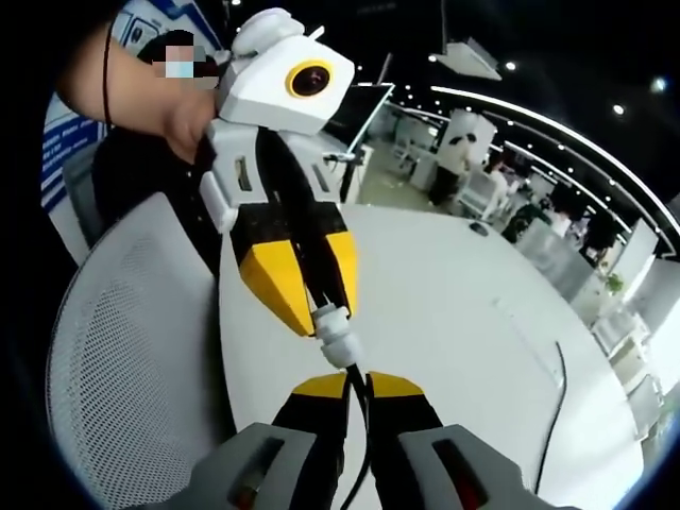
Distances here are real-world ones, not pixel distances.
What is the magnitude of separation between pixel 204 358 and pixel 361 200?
9.028ft

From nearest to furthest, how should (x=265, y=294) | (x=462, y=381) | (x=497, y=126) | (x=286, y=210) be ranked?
(x=265, y=294)
(x=286, y=210)
(x=462, y=381)
(x=497, y=126)

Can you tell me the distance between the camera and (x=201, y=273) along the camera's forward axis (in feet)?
0.946

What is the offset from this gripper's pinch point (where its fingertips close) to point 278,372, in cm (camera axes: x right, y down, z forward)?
(-8.9, 6.7, 11.1)

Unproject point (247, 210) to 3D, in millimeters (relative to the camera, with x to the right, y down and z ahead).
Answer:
(-48, -25, 95)

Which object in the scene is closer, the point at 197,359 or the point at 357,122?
the point at 197,359

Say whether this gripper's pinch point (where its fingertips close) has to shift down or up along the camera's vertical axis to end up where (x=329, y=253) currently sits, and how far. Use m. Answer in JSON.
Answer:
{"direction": "up", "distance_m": 0.068}

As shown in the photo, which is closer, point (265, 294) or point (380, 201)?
point (265, 294)

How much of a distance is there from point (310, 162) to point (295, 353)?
0.738ft

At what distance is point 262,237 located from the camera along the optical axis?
9.6 cm

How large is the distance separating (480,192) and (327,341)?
293.7 cm

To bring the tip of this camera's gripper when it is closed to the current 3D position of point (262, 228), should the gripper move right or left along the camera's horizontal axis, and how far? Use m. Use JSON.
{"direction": "left", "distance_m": 0.044}

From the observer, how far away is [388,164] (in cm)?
454.8

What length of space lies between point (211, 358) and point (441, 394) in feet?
1.022

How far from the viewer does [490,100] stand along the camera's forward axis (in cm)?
308.6

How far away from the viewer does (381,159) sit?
15.048ft

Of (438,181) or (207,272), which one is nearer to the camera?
(207,272)

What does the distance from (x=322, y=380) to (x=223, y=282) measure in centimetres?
29.3

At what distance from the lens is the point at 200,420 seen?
156 millimetres

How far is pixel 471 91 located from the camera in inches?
128.13

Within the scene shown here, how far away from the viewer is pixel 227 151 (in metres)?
0.098

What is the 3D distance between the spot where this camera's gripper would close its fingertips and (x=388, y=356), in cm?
19.1

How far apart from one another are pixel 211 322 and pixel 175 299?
0.067 meters

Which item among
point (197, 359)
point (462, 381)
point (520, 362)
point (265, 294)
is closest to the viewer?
point (265, 294)

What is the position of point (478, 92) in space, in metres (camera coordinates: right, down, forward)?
(2.742, -3.665, 3.138)

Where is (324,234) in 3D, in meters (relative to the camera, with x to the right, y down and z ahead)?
(-0.014, -0.016, 0.121)

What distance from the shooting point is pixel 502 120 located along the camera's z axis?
11.946 feet
